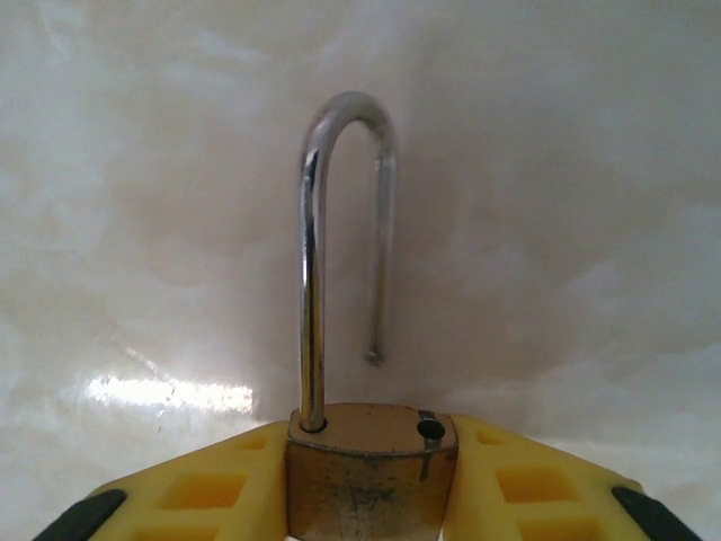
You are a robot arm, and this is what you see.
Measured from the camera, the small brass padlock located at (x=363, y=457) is 3.0 inches away.
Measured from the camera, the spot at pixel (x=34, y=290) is 3.8 inches away.
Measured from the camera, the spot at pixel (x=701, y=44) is 3.0 inches away.
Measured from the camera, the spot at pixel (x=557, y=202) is 3.4 inches away.
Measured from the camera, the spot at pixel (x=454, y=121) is 3.3 inches away.
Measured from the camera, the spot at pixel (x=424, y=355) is 3.8 inches away.
